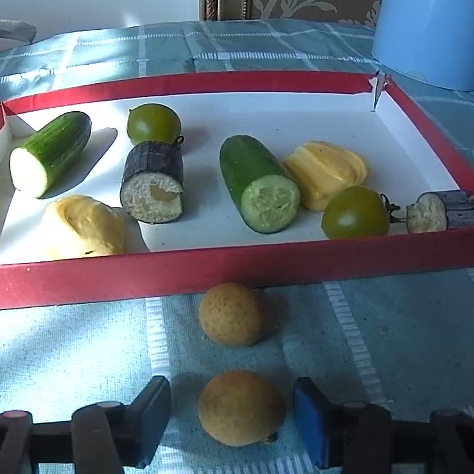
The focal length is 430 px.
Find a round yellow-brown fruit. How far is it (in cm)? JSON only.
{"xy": [242, 408], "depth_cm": 14.3}
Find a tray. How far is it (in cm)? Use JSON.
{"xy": [219, 250], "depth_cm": 17.8}
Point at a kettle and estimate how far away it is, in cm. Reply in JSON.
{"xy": [436, 30], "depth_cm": 38.5}
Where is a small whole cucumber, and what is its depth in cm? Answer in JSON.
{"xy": [38, 162], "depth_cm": 22.7}
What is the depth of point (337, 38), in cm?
49.8
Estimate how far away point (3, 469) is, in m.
0.066
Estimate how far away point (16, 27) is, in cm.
45.4
